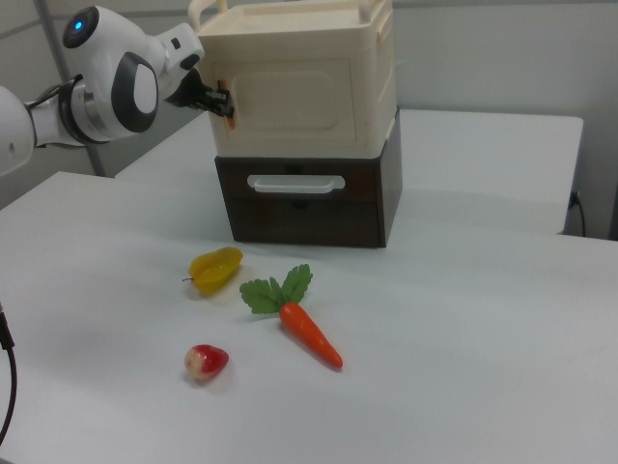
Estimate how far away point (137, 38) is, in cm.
87.0
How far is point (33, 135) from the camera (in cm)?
68.5
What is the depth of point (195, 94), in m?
1.008
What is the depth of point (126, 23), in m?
0.861
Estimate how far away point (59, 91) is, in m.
0.879
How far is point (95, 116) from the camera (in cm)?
84.3
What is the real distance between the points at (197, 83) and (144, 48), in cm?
13.8
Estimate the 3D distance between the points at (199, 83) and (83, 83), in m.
0.210
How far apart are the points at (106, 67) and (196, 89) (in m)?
0.202
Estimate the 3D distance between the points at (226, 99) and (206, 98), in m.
0.036
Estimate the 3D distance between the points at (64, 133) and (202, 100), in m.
0.260
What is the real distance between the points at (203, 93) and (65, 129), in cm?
24.8
